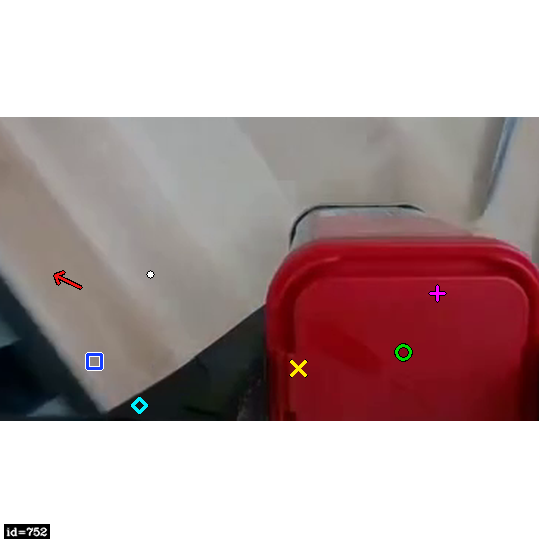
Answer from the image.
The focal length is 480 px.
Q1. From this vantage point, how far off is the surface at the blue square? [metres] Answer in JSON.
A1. {"result_m": 0.241}

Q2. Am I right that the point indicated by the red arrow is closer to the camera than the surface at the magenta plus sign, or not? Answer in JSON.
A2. {"result": false}

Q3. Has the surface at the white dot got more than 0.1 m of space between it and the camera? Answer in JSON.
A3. {"result": true}

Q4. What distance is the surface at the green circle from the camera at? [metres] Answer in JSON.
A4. {"result_m": 0.075}

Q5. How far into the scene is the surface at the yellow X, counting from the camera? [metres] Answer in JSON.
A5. {"result_m": 0.078}

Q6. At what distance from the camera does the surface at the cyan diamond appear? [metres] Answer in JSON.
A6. {"result_m": 0.066}

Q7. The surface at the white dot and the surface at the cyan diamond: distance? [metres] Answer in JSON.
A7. {"result_m": 0.153}

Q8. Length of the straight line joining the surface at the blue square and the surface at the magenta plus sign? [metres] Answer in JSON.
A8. {"result_m": 0.203}

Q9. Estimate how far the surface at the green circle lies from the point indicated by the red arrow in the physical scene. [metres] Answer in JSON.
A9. {"result_m": 0.200}

